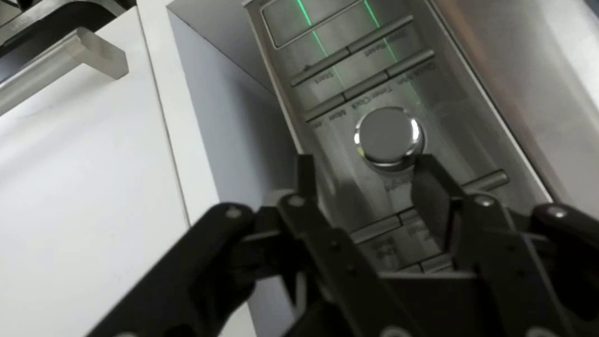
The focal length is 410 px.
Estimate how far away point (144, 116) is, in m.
0.240
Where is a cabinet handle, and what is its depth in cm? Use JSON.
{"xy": [81, 47], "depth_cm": 22.7}
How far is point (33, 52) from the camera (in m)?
0.479
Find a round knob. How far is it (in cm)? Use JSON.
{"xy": [389, 139], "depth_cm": 17.5}
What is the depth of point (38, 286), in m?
0.236
